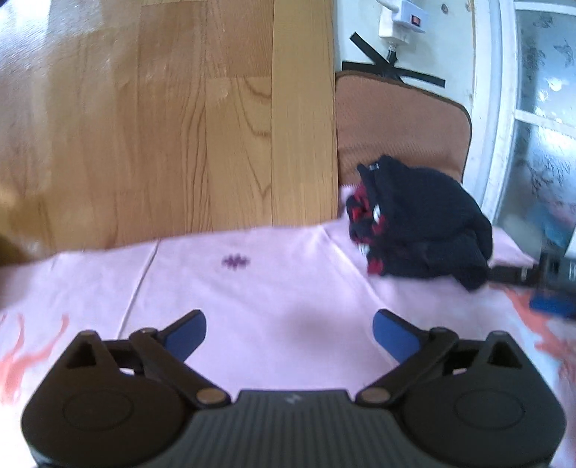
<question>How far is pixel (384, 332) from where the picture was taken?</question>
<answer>I'd say 12.0 cm.</answer>
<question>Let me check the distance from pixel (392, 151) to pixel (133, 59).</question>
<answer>Straight line: 40.7 cm.</answer>
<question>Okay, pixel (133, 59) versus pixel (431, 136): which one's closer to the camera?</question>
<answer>Pixel (133, 59) is closer.</answer>
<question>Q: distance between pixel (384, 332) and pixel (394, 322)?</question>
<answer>That's roughly 1.1 cm.</answer>
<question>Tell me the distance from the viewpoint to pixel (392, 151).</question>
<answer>It's roughly 42.5 cm from the lens.</answer>
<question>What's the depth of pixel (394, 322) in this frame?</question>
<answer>It's roughly 11.2 cm from the lens.</answer>
